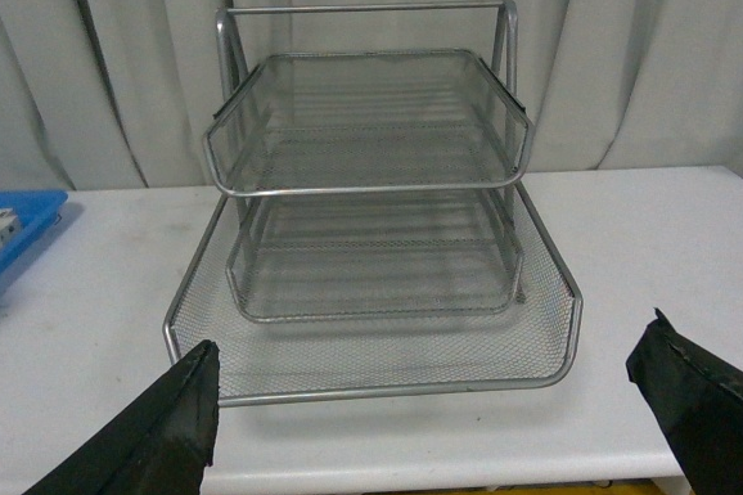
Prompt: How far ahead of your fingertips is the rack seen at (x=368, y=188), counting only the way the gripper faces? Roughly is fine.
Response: Close to 28 cm.

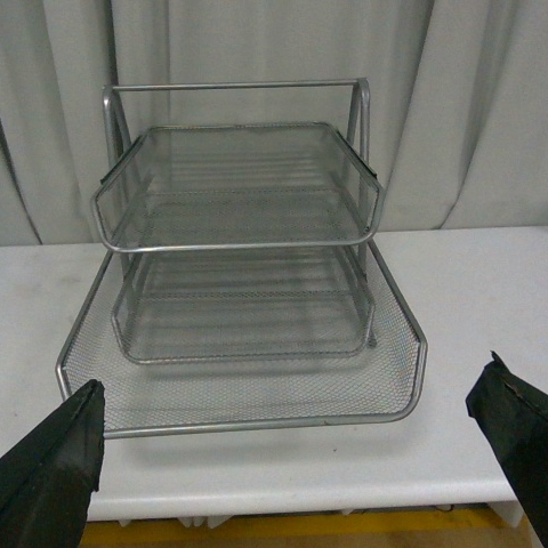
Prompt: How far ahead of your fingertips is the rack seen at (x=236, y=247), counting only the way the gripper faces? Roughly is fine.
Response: Close to 28 cm.

